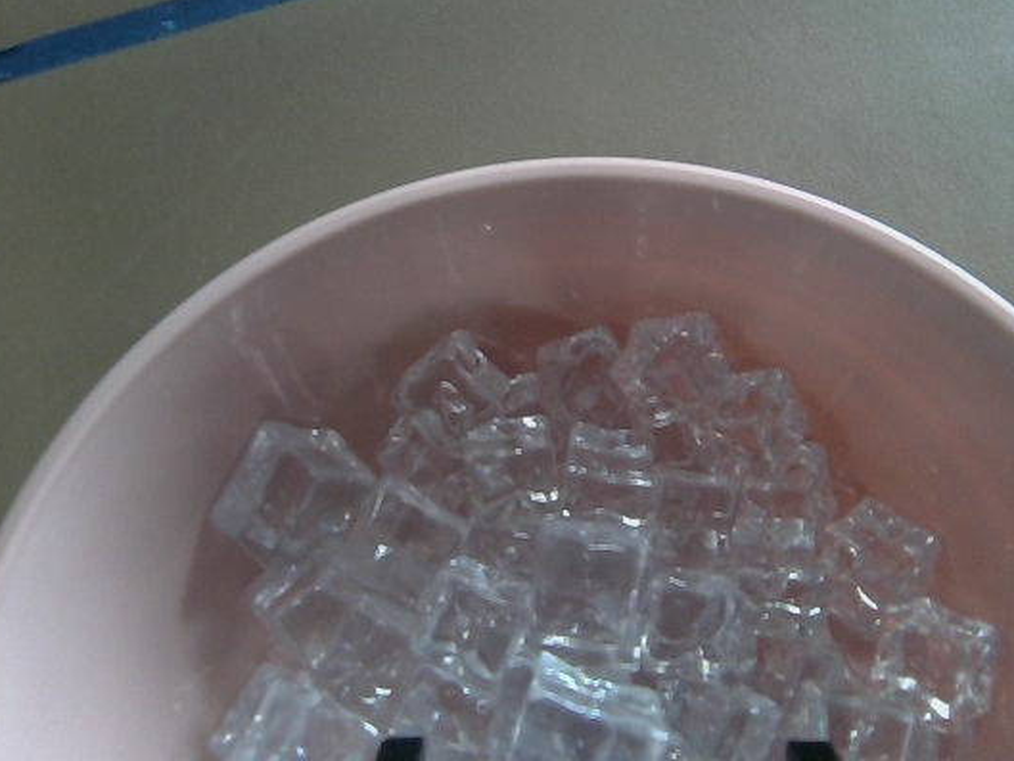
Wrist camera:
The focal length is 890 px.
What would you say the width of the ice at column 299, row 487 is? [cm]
Around 2.7cm, I'd say.
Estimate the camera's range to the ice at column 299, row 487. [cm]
I'd say 19.2cm.
